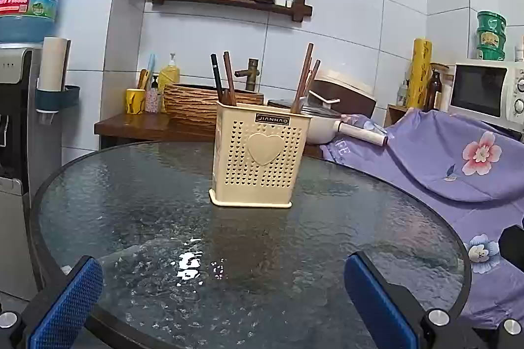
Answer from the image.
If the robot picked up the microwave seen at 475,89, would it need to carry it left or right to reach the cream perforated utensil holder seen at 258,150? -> left
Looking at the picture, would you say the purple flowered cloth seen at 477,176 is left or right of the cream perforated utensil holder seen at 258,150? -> right
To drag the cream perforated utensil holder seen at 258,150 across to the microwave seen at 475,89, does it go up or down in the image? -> up
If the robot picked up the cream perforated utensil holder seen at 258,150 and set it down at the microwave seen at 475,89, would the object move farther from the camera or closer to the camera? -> farther
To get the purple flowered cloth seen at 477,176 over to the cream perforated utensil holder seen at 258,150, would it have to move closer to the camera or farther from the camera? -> closer
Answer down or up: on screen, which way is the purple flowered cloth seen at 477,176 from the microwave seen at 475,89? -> down
